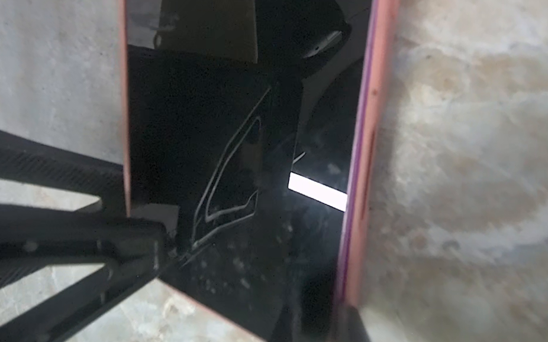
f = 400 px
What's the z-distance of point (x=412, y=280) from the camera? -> 10.0 cm
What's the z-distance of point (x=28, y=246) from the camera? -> 9.9 cm
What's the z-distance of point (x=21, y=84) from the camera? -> 16.6 cm
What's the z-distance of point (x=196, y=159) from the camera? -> 11.1 cm
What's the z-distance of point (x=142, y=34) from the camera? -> 10.5 cm
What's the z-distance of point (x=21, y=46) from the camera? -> 15.8 cm
